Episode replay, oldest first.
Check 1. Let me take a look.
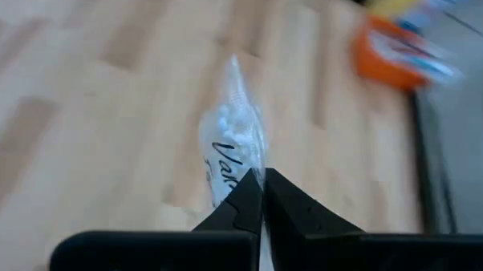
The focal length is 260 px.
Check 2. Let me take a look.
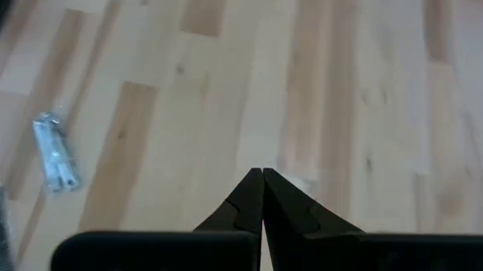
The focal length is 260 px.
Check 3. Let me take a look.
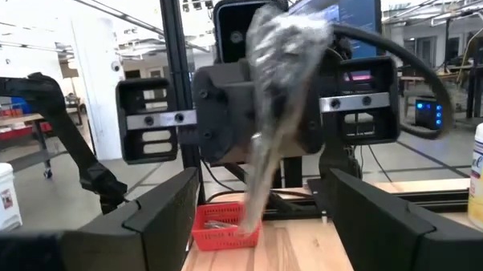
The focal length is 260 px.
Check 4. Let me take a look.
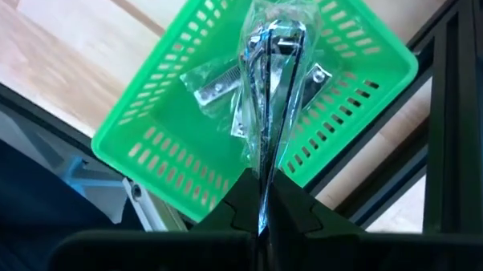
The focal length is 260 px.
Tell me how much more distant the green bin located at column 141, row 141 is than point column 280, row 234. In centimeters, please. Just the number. 9.6
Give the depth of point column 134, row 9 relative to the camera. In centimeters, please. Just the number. 17.7
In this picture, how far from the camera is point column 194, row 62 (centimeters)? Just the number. 18.2
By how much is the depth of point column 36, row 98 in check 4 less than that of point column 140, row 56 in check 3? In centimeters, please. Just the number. 464.3
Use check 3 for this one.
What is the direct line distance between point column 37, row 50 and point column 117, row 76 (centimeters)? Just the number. 186.3
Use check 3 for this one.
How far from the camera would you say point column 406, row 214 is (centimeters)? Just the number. 6.7
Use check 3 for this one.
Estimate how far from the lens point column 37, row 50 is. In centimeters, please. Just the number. 456.6
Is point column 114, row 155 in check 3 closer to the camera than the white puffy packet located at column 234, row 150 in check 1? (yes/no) no
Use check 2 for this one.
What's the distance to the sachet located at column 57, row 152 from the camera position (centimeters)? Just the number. 24.9
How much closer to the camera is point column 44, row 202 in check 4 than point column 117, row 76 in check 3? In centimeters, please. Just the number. 353.4
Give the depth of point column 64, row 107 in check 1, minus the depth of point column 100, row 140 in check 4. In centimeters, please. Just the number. 14.8
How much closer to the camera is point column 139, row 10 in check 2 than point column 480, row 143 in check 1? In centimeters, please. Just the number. 19.3
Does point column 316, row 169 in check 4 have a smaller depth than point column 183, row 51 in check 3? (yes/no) yes
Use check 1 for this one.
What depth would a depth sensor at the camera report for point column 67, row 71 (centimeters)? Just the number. 30.9
